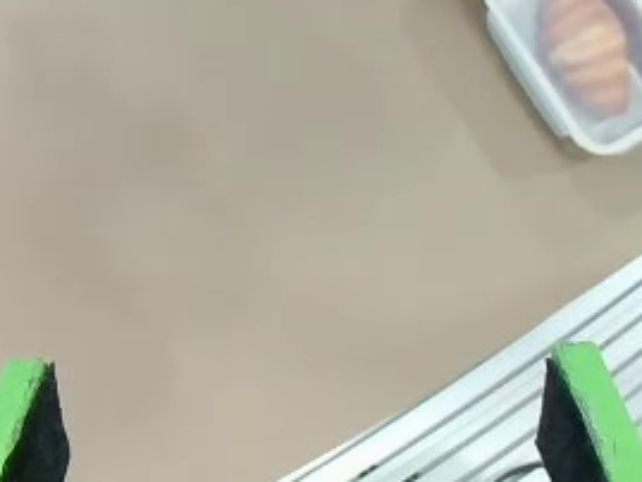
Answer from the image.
**What is the depth value of the point at (x=115, y=297)? A rough figure will do.**
69 cm

**Give the depth of the point at (x=566, y=244) relative to the camera. A rough figure will do.**
73 cm

**If I'm looking through this camera, how far away is the point at (x=275, y=328)? A rough figure will do.**
70 cm

